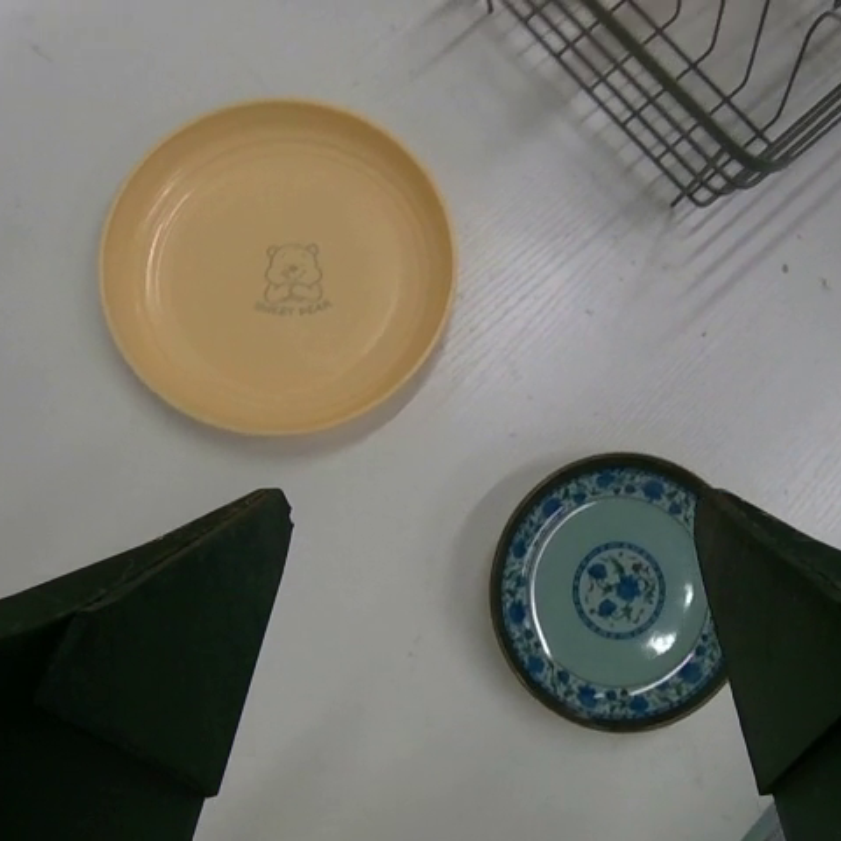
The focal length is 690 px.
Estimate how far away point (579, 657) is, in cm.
37.8
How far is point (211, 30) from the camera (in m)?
0.427
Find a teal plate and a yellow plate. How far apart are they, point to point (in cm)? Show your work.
Teal plate: pixel (603, 622), depth ≈ 38.3 cm
Yellow plate: pixel (275, 254), depth ≈ 40.8 cm
Gap across the image ≈ 28.6 cm
Depth gap = 40.8 − 38.3 = 2.5 cm
Total distance = √(gap across the image² + depth gap²) = √(28.6² + 2.5²) = 28.7 cm
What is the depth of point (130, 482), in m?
0.388
